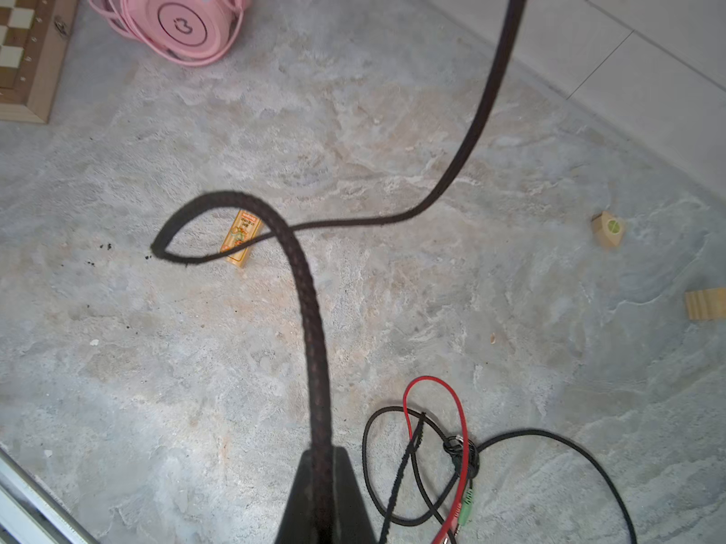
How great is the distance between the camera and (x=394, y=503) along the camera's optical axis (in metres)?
0.306

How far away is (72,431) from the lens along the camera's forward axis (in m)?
0.273

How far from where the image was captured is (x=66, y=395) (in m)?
0.280

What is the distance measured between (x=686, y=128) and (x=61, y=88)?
30.60 inches

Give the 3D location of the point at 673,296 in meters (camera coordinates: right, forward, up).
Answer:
(0.363, 0.416, -0.029)

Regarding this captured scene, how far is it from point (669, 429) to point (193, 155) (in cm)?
62.2

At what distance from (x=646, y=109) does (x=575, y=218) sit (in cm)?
16.1

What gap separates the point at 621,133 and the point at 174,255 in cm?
58.5

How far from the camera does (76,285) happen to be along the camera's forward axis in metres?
0.306

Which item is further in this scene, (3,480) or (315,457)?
(3,480)

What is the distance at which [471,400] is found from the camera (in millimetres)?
348

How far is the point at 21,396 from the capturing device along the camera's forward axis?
10.70 inches

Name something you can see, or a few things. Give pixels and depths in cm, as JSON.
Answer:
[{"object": "small yellow card", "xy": [241, 237], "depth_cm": 33.4}]

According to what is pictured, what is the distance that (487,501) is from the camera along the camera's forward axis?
0.326m

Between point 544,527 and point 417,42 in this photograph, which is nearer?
point 544,527

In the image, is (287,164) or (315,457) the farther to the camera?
(287,164)

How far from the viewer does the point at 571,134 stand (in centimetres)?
44.9

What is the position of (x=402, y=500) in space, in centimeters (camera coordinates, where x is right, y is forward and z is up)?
(3.9, 31.3, -22.4)
